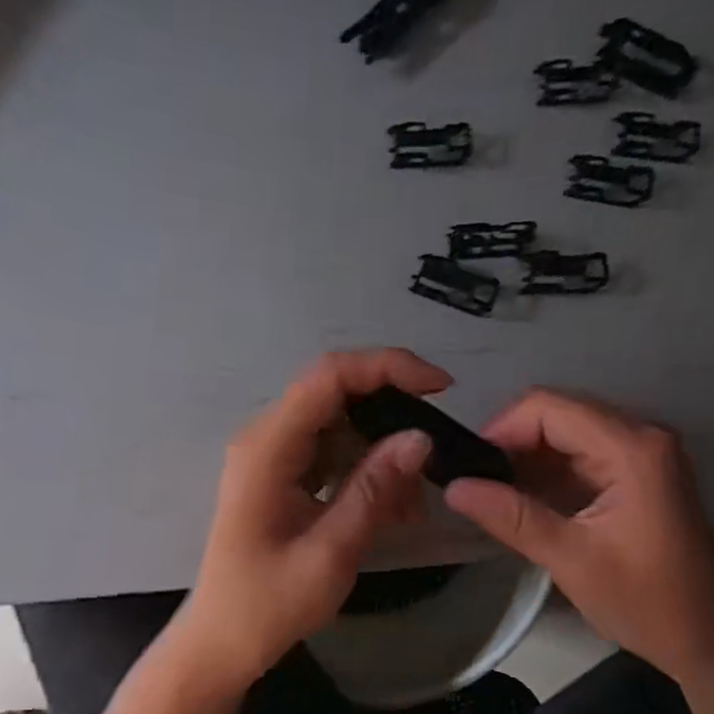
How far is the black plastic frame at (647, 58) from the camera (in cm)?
31.9
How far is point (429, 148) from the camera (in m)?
0.303
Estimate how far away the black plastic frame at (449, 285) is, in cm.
30.4
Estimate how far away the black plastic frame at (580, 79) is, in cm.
32.1
